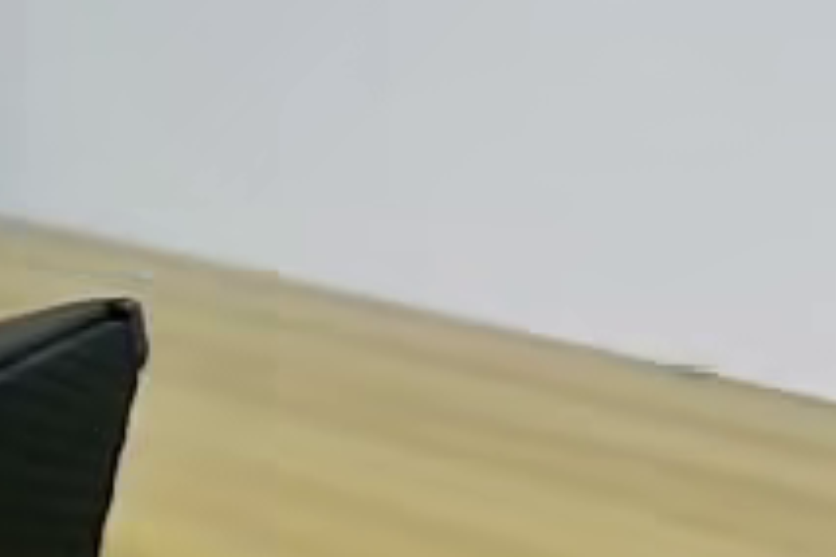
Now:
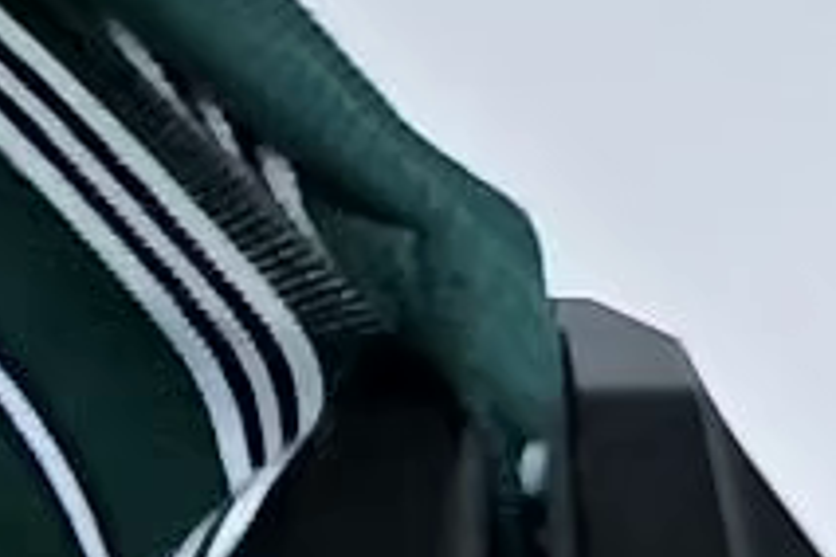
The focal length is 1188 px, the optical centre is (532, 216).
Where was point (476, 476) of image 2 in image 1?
on the gripper
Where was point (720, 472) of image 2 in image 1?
on the gripper
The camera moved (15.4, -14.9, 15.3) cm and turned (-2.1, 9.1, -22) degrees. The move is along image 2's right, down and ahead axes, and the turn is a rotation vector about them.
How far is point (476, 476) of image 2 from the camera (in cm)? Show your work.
Match in image 1: it moves with the camera, so can't triangulate
Estimated depth: about 6.8 cm
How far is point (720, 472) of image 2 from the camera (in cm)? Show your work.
Match in image 1: it moves with the camera, so can't triangulate
Estimated depth: about 7.0 cm
